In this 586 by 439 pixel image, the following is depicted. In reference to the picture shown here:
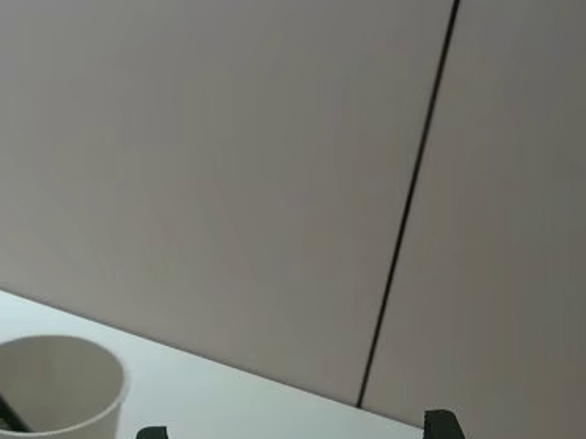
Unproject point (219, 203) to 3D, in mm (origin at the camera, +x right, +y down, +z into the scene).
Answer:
(-60, -12, 505)

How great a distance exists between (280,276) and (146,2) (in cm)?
23.4

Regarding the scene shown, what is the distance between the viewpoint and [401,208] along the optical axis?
457 mm

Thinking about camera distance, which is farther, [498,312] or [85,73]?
[85,73]

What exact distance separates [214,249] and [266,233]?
51mm

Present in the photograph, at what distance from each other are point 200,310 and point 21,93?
0.24 m

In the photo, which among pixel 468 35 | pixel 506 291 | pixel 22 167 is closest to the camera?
pixel 468 35

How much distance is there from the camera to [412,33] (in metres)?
0.42

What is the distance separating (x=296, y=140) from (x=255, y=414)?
0.728 feet

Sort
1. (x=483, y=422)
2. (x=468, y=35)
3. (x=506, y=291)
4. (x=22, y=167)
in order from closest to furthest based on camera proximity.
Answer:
(x=468, y=35)
(x=506, y=291)
(x=483, y=422)
(x=22, y=167)

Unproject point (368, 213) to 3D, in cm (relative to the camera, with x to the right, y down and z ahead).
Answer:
(5.6, -0.4, 46.6)

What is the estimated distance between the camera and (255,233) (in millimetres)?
503

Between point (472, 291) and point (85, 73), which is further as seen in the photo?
point (85, 73)

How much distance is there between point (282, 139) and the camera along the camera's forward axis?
1.542ft

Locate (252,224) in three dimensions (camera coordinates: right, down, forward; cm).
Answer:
(-3.3, 0.4, 50.1)

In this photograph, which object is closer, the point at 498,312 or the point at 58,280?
the point at 498,312

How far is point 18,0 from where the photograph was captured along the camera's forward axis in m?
0.50

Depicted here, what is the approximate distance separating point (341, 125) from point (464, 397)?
23.7 cm

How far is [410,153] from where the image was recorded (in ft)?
1.45

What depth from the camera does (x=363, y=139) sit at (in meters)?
0.45

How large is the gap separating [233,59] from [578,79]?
0.769 ft

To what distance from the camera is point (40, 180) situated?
1.821 feet

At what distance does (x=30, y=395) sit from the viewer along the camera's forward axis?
357 mm
